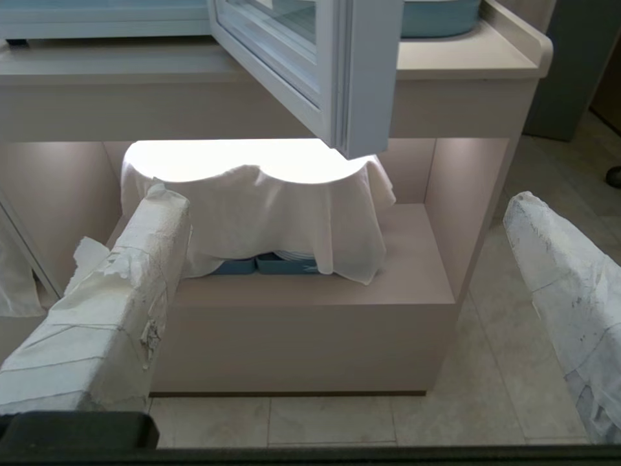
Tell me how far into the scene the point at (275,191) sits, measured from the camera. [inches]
Estimated at 32.4 inches.
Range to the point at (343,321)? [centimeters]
The point at (343,321) sits about 94.3 centimeters away.
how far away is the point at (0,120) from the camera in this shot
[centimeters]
The camera is 62.4 centimeters from the point at (0,120).
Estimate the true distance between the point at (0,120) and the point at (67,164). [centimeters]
Straight line: 28.7 centimeters.
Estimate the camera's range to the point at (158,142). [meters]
Somewhere near 0.902 meters.
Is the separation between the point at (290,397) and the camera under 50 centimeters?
No
